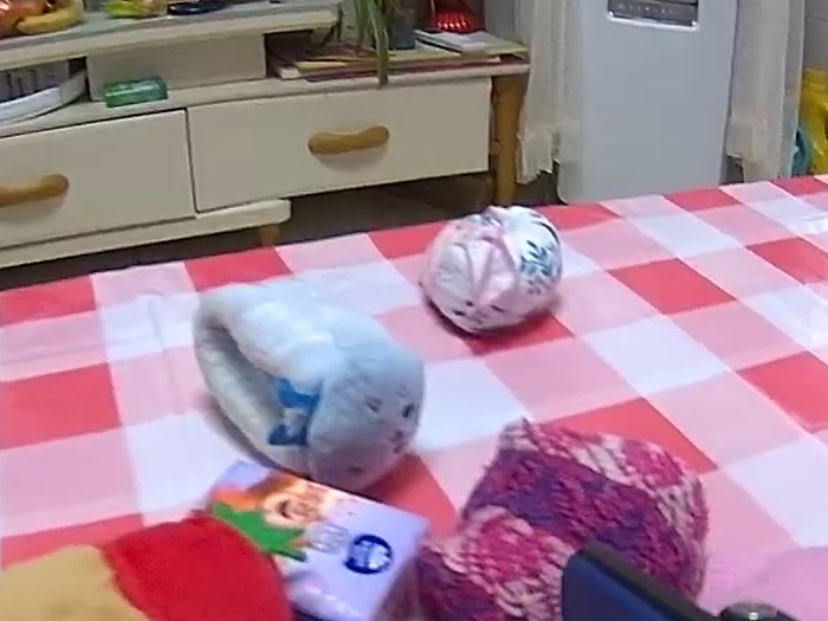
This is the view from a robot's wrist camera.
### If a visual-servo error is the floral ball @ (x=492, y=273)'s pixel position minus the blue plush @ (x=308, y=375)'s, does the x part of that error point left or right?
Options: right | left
right

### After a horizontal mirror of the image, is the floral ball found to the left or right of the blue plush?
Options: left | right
left

